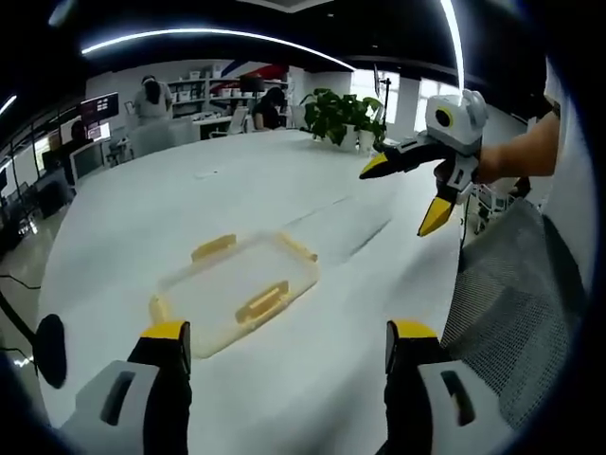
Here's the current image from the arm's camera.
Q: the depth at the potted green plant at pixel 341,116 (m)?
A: 0.719 meters.
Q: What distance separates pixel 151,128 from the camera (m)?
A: 0.995 meters.
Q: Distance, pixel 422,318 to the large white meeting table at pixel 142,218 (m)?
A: 0.481 meters.
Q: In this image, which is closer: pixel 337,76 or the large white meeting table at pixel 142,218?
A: The large white meeting table at pixel 142,218.
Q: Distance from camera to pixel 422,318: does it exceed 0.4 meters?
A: No.
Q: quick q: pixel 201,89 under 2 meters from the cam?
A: No.
